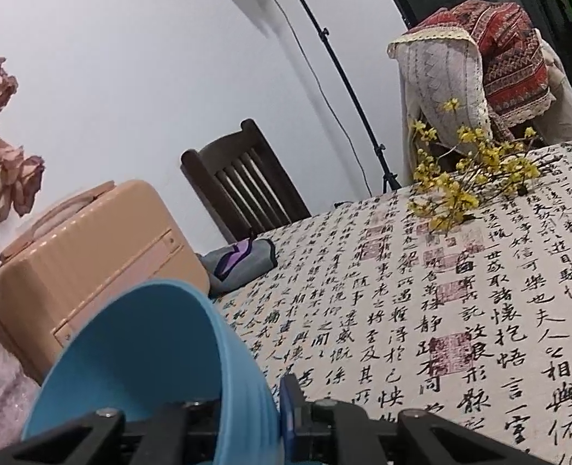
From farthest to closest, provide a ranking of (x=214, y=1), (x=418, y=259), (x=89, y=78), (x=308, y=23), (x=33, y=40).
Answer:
1. (x=308, y=23)
2. (x=214, y=1)
3. (x=89, y=78)
4. (x=33, y=40)
5. (x=418, y=259)

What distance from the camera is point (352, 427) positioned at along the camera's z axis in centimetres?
8.2

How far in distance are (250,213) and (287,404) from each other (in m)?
1.030

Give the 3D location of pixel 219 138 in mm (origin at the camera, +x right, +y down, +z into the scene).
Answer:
(-190, -279, 1165)

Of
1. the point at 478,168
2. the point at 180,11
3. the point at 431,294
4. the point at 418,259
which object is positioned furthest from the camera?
the point at 180,11

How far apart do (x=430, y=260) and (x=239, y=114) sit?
102.2cm

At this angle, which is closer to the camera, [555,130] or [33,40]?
[33,40]

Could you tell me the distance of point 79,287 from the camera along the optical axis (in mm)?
463

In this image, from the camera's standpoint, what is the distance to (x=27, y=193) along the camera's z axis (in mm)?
333

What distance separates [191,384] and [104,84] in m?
0.875

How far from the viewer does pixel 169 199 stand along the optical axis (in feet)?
3.034

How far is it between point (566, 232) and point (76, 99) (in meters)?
0.901

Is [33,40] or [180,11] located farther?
[180,11]

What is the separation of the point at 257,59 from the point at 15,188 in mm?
1498

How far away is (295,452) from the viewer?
8.7 centimetres

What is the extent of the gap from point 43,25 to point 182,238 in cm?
62.9

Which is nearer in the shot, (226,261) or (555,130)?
(226,261)

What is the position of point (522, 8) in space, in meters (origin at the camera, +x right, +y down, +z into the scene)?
(0.742, -0.729, 0.975)

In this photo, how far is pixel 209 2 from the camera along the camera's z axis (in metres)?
1.435

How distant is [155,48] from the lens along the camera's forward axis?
1.048 m

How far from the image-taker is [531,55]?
93.0 cm

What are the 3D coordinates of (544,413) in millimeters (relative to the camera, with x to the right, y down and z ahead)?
(181, 116, 217)

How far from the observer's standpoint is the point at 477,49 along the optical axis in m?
0.920
